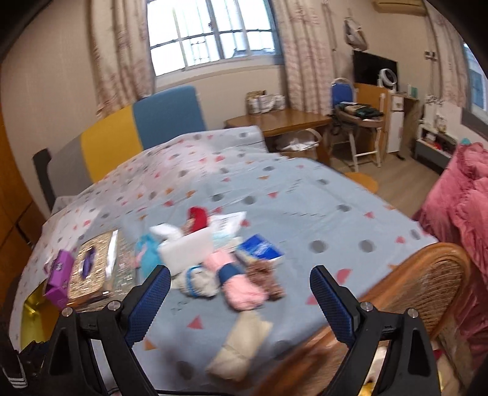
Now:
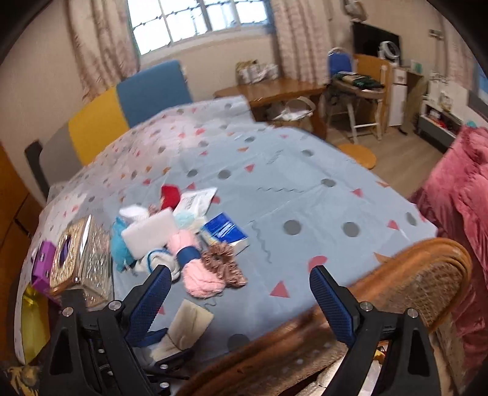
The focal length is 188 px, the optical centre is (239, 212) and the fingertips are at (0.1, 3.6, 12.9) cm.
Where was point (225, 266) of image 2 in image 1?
[267, 280]
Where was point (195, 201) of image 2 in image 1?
[228, 223]
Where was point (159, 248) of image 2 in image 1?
[196, 264]
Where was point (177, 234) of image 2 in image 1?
[215, 252]
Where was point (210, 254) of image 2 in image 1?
[253, 269]
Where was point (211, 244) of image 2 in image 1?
[249, 261]
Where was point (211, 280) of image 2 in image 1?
[256, 293]
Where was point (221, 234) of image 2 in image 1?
[258, 253]
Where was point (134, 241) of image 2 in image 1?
[170, 257]
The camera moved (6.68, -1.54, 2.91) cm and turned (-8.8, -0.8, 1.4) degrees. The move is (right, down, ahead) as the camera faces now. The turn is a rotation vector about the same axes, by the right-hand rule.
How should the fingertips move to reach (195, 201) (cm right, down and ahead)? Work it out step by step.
Same point in image 1: (228, 223)
Lens distortion: small
Corrected for the turn = (228, 223) rotated by (8.8, 0.8, -1.4) degrees = (231, 194)
Parallax in x = 231 - 195 = 36 px
Pixels from centre = 231 - 239 = -8 px
Depth = (focal length · move right - pixels from centre · move ahead) / parallax = (188 · 6.68 - (-8) · 2.91) / 36 = (1255.84 - (-23.28)) / 36 = 1279.12 / 36 = 35.5 cm
Right of the camera ≈ -8.6 cm
Down from the camera ≈ -2.2 cm
From the fingertips = (right, down, depth) - fingertips = (-8.6, -2.2, 35.5) - (0.1, 3.6, 12.9) = (-8.7, -5.8, 22.6) cm
If I closed now, would that point be between the fingertips? no
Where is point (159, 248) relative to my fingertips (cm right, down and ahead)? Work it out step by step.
Same point in image 1: (196, 264)
Lens distortion: too large to triangulate
Depth ≈ 29.2 cm
Right of the camera ≈ -13.5 cm
Down from the camera ≈ 5.9 cm
From the fingertips = (right, down, depth) - fingertips = (-13.5, 5.9, 29.2) - (0.1, 3.6, 12.9) = (-13.6, 2.3, 16.3) cm
If I closed now, would that point be between the fingertips? no
